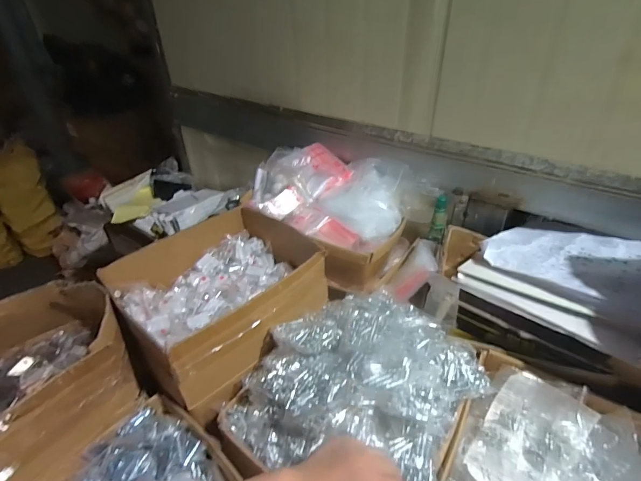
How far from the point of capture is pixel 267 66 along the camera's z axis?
37.05 inches

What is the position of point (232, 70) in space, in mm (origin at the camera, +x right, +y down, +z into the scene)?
(-249, -483, 1040)

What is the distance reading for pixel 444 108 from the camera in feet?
2.370

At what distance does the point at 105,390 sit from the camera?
493mm

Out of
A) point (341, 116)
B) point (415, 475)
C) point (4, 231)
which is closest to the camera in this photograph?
point (415, 475)

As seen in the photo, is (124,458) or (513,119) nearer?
(124,458)

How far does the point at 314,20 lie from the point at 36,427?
2.822ft

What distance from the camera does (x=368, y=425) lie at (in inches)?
18.38

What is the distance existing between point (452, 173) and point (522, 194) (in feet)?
0.466

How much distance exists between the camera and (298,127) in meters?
1.005

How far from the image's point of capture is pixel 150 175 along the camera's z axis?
1283 millimetres

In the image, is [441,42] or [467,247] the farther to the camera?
[467,247]

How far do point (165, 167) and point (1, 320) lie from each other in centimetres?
81.7

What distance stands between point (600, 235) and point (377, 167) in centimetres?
45.5

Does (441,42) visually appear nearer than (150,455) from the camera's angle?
No

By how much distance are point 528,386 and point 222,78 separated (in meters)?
1.059

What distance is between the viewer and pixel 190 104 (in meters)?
1.206

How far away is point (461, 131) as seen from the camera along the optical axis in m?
0.720

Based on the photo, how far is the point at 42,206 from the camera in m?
2.120

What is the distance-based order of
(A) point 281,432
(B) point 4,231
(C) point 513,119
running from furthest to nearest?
(B) point 4,231
(C) point 513,119
(A) point 281,432

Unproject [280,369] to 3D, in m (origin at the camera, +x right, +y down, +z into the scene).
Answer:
(-0.054, 0.174, 0.495)

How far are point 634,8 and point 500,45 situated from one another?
0.573ft

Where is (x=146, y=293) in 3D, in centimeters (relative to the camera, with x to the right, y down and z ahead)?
(-30.2, 9.2, 63.3)
